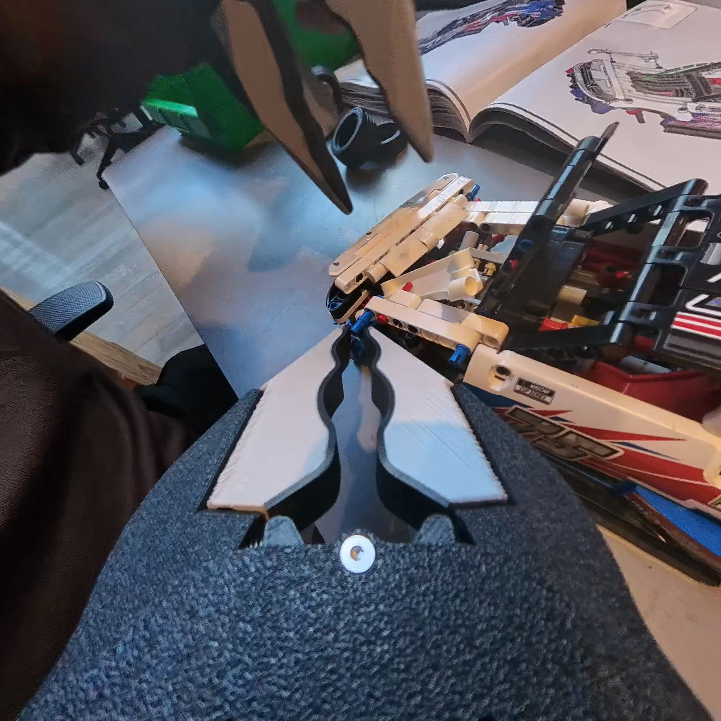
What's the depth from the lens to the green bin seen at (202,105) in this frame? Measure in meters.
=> 0.338
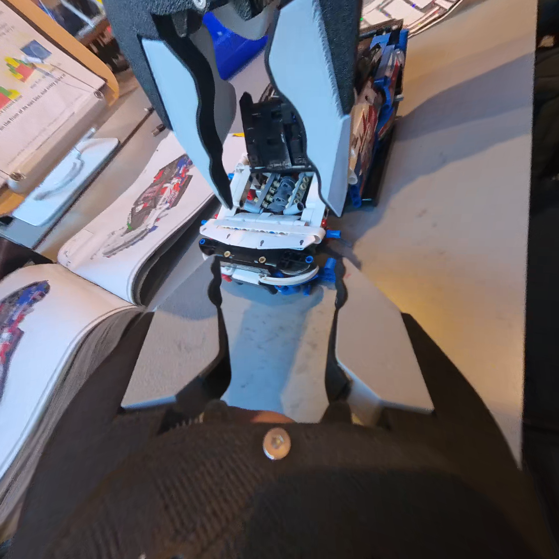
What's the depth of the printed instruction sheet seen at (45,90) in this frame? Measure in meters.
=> 0.358
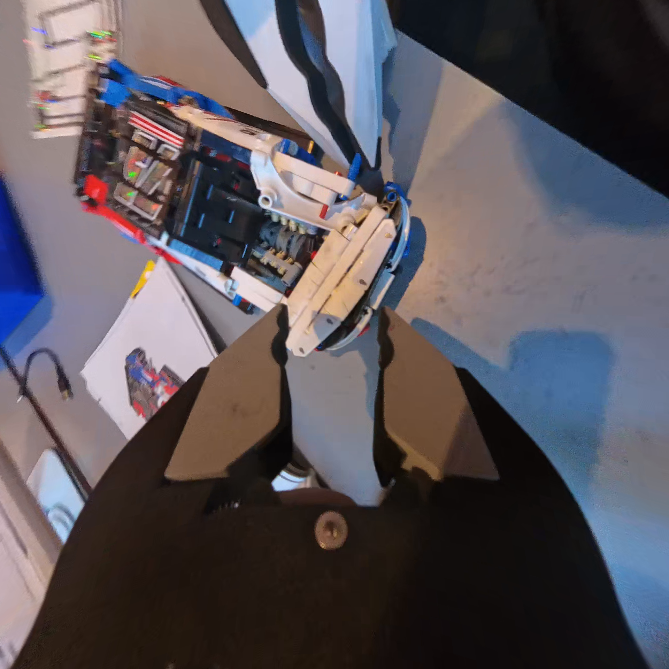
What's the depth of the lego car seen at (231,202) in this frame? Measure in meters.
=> 0.163
